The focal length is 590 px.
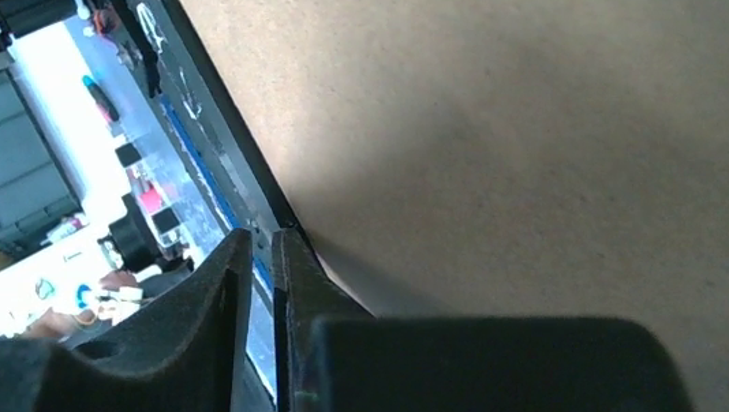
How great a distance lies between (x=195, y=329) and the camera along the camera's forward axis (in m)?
0.080

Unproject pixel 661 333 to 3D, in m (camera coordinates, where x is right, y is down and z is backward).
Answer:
(0.029, 0.012, -0.063)

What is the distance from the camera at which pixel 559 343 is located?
0.116ft

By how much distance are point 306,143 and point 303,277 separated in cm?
2.9

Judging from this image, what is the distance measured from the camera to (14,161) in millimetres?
2088

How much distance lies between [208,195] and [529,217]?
335 mm

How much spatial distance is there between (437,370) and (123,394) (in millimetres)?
26

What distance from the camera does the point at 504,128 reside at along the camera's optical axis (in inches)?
2.57

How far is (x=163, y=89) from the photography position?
1.226 ft

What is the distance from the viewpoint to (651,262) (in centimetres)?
5.8

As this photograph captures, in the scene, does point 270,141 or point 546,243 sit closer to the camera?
point 546,243

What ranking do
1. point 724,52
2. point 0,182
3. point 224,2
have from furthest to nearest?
point 0,182
point 224,2
point 724,52

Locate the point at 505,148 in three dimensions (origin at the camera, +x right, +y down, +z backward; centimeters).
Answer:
(1.5, -0.6, -6.7)

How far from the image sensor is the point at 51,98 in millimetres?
2081

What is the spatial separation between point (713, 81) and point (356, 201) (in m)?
0.074

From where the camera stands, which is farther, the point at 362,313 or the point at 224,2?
the point at 224,2

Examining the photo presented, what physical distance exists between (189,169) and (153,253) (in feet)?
2.236

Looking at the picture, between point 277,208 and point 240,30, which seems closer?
point 240,30

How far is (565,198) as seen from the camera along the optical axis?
0.063 meters

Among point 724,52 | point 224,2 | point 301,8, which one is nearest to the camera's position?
point 724,52

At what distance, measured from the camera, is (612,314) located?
6.8 centimetres

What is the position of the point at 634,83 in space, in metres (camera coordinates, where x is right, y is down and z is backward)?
(0.021, -0.010, -0.049)

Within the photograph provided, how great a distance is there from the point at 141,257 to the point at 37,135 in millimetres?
1406
